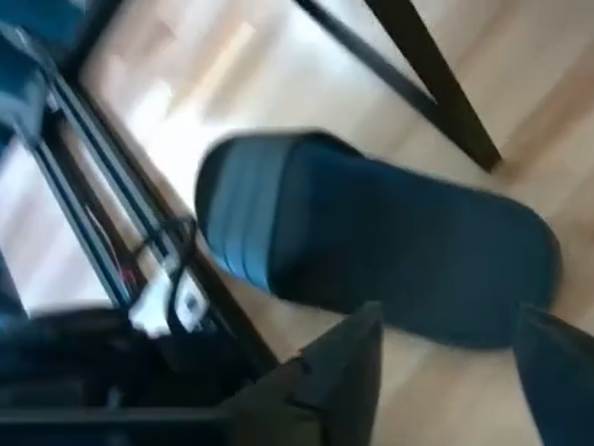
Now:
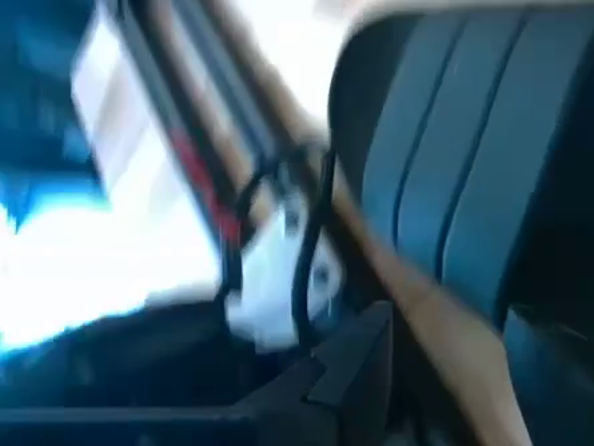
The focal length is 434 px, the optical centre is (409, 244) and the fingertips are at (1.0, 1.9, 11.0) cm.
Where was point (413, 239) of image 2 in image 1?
[236, 269]
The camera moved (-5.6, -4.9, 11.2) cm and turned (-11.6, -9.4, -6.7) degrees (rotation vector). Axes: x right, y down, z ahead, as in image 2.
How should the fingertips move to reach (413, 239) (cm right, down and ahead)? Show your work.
In image 1: (236, 269)
Lens distortion: small
Corrected for the turn = (236, 269) rotated by (11.6, 9.4, 6.7) degrees = (316, 166)
Parallax in x = 316 − 413 = -97 px
Pixels from centre = 316 − 409 = -93 px
Depth = (focal length × move right − pixels from centre × move ahead) / parallax = (434 × (-5.6) − (-93) × 11.2) / (-97) = (-2430.4 − (-1041.6)) / (-97) = -1388.8 / (-97) = 14.3 cm
Right of the camera = (x − centre x) × depth / focal length = (413 − 409) × 14.3 / 434 = 0.1 cm
Down from the camera = (y − centre y) × depth / focal length = (239 − 244) × 14.3 / 434 = -0.2 cm
Offset = (right, down, depth) − fingertips = (0.1, -0.2, 14.3) − (1.0, 1.9, 11.0) = (-0.9, -2.1, 3.3) cm
If I closed now, would that point be between the fingertips? no
